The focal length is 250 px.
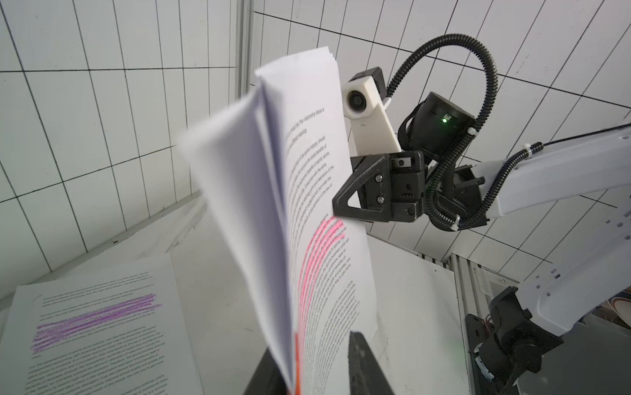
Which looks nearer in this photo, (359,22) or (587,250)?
(587,250)

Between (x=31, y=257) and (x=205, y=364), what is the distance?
0.346m

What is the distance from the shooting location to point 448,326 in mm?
507

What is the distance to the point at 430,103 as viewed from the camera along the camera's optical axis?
0.955 ft

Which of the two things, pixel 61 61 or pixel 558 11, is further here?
pixel 558 11

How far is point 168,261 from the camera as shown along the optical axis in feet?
1.592

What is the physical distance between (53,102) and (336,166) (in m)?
0.456

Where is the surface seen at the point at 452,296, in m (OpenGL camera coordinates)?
(0.320, -0.216, -0.581)

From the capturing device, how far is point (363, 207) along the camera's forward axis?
0.260 metres

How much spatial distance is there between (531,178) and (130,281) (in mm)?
617

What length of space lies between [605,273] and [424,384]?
11.20 inches

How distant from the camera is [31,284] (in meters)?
0.406

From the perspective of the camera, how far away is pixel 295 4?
0.586 metres

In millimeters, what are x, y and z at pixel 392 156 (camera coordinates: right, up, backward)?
(79, 39, -257)

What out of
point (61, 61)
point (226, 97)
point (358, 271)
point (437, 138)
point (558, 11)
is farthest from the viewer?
point (226, 97)

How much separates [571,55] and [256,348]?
71.9 centimetres

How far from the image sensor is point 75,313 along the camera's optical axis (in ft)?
1.228

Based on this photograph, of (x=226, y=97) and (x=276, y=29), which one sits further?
(x=226, y=97)

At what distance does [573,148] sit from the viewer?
27.7 cm

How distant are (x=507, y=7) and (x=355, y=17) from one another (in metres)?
0.278

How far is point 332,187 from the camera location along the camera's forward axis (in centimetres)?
20.4

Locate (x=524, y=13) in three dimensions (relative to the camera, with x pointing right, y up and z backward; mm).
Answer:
(372, 306, -452)

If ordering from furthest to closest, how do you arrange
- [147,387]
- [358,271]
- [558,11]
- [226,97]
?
[226,97], [558,11], [147,387], [358,271]
